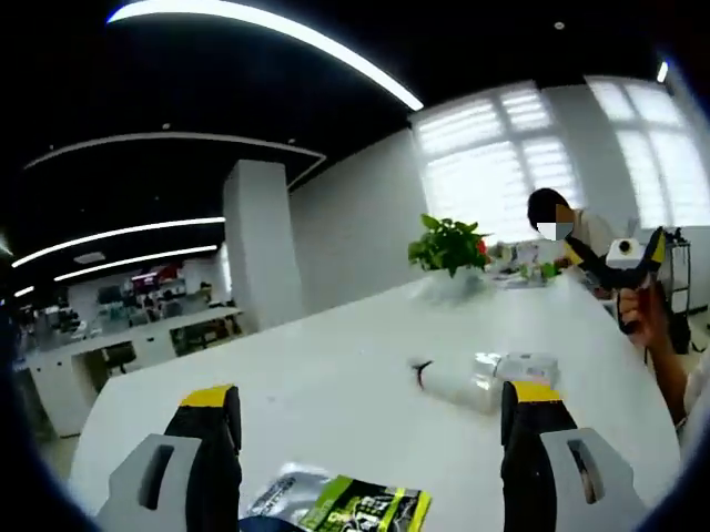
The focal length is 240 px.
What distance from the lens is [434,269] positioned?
3.305 feet

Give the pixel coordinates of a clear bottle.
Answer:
(479, 377)

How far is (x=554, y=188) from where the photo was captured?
5.287 feet

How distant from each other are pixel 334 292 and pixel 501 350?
3124mm

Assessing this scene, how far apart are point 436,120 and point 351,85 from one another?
3.496 ft

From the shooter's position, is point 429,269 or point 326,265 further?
point 326,265

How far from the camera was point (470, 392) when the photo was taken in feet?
0.82

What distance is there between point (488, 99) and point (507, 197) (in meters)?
1.21

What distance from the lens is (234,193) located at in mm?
2628

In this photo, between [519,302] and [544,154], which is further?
[544,154]

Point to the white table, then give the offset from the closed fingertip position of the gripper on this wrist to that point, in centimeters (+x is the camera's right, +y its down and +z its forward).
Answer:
(333,377), offset (-6.2, 14.0, 30.6)

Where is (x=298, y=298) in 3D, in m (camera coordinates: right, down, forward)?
(-0.916, 0.250, 3.101)

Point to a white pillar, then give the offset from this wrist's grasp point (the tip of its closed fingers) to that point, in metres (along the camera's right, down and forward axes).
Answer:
[261,255], offset (-1.319, -0.362, 2.617)

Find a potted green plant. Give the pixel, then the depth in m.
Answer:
[449, 246], 0.933 m

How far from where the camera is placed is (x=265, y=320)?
2.70 meters

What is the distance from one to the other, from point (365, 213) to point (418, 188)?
774 millimetres

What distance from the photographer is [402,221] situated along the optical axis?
264.6 cm

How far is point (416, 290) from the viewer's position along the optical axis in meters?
1.35

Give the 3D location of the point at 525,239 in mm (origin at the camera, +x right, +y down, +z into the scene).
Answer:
(1551, -394, 1900)

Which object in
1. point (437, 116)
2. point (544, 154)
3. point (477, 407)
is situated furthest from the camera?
point (437, 116)

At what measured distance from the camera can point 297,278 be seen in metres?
3.12
